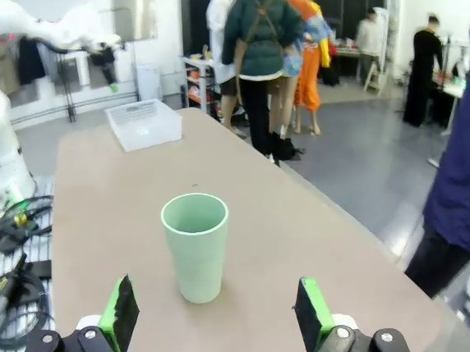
how wide would u say the pale mint green cup is
A) 75 mm B) 47 mm C) 19 mm D) 30 mm

A)

depth of the pale mint green cup
A) 1040 mm B) 212 mm C) 361 mm D) 613 mm

C)

